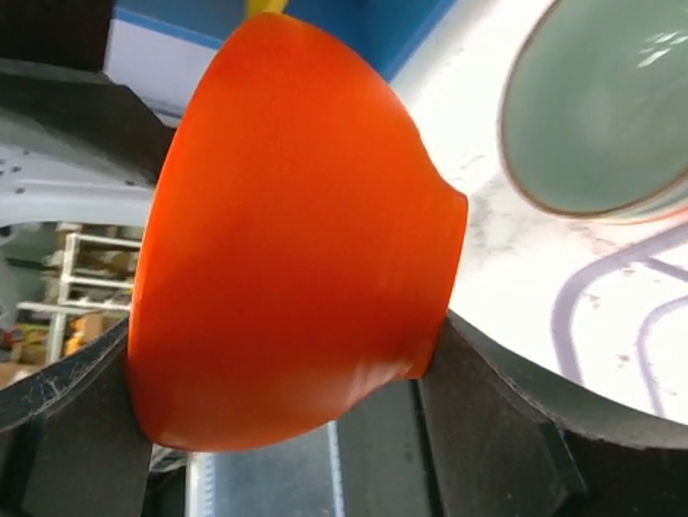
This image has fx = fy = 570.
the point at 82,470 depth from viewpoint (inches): 3.4
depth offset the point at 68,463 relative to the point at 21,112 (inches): -1.8
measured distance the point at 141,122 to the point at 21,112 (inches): 1.1
